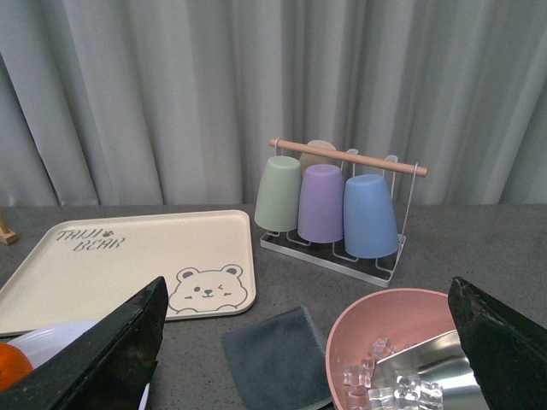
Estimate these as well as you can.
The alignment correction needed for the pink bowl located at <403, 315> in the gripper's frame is 13.9 centimeters to the right and 23.0 centimeters down.
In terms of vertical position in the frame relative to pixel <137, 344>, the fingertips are further up.
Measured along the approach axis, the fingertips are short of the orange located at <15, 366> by 13.1 centimeters.
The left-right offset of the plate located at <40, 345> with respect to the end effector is 29.0 centimeters to the left.
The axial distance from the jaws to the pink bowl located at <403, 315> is 19.9 centimeters.
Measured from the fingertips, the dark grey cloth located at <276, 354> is 34.9 centimeters away.
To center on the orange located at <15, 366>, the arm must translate left.
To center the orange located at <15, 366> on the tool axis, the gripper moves 26.1 centimeters to the left and 22.9 centimeters down.
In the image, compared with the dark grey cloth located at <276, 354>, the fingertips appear higher.
